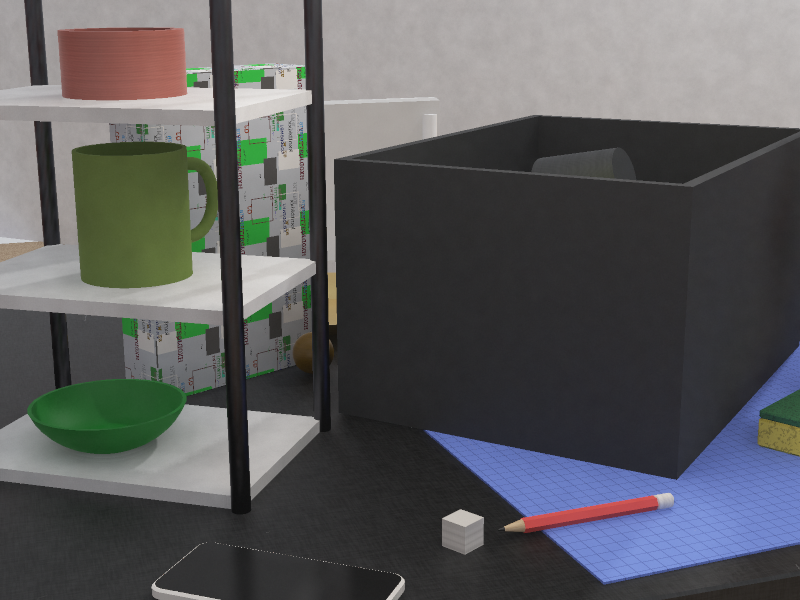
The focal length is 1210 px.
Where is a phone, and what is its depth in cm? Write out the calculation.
Location: (269, 578)
Edges: (168, 571), (376, 571)
Apparent span = 376 − 168 = 208 px
True span ≈ 12.9 cm
Depth = focal length × true span / apparent span = 1210 × 12.9 / 208 = 75.0 cm
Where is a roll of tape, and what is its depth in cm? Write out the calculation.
Location: (122, 63)
Edges: (60, 65), (185, 62)
Apparent span = √((185 − 60)² + (65 − 62)²) = 125 px
True span ≈ 8.9 cm
Depth = focal length × true span / apparent span = 1210 × 8.9 / 125 = 86.2 cm
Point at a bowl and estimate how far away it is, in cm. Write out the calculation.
Location: (107, 412)
Edges: (29, 416), (177, 416)
Apparent span = 177 − 29 = 148 px
True span ≈ 11.6 cm
Depth = focal length × true span / apparent span = 1210 × 11.6 / 148 = 94.8 cm
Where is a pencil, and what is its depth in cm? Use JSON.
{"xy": [590, 513], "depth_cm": 82.7}
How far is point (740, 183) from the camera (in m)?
0.957
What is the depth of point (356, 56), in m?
4.337
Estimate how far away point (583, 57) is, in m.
3.970
